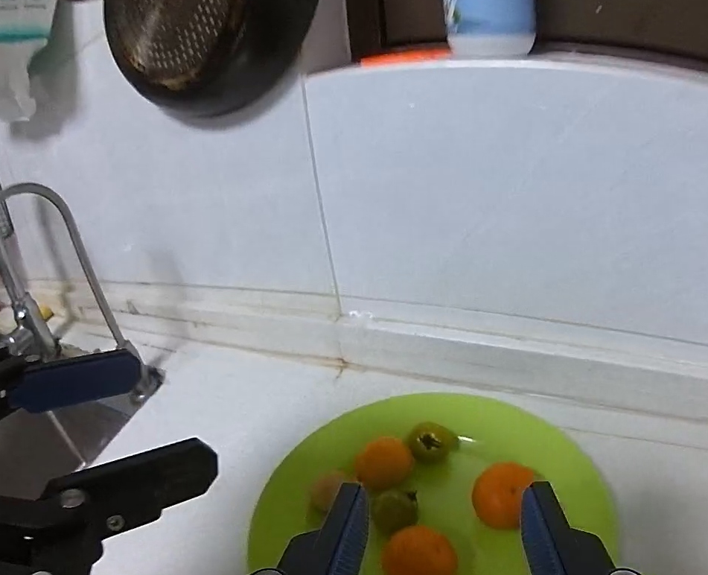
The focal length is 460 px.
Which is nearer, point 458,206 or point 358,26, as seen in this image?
point 458,206

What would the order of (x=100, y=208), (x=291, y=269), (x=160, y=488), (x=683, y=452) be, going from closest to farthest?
(x=160, y=488)
(x=683, y=452)
(x=291, y=269)
(x=100, y=208)

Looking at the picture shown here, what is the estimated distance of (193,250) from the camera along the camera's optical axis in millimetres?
454

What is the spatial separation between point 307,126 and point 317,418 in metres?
0.23

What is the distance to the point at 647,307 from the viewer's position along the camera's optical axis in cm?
27.1

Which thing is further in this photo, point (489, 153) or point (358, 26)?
point (358, 26)

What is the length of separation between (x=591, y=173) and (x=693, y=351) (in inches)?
6.01

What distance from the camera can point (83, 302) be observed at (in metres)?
0.61

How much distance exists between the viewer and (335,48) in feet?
1.09

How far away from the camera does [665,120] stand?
213 mm

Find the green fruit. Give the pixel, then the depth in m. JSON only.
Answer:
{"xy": [396, 507], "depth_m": 0.239}

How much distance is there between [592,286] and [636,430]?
0.12 metres

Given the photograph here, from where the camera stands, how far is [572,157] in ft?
0.83

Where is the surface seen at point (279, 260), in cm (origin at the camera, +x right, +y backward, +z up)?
(-6.7, -40.7, 2.5)

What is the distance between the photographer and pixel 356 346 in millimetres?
395

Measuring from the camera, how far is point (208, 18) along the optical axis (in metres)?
0.27

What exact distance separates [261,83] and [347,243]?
0.14m

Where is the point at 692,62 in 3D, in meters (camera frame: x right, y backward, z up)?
(0.222, -0.232, 0.176)
